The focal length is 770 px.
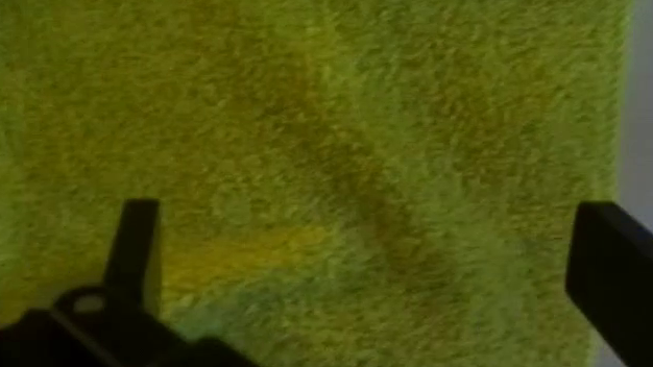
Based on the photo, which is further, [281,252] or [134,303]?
[281,252]

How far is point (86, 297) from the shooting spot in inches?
4.45

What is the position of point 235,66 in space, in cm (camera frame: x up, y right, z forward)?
(3.1, -2.4, 19.9)

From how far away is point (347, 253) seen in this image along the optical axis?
21.1 centimetres

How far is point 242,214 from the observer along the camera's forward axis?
0.21 metres

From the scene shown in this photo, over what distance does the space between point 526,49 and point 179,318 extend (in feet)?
0.38

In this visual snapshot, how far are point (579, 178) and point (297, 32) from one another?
8.2 cm

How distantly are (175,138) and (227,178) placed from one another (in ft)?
0.06

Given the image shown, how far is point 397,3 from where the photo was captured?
0.653 feet

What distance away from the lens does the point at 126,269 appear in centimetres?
12.5

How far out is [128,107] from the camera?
0.20 m

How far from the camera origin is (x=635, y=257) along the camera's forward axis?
5.71 inches

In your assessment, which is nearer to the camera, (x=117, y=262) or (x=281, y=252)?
(x=117, y=262)

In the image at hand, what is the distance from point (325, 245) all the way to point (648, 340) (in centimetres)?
8.7

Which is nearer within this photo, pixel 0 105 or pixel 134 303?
pixel 134 303

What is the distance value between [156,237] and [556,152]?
0.11m

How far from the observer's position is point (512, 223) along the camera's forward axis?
21.3 cm

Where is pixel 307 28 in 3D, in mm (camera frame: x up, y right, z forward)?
(41, -5, 198)

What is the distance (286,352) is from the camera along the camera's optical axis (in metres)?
0.21

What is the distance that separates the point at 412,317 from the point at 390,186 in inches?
1.45

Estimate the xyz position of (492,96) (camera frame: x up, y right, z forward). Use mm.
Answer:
(23, 43, 205)
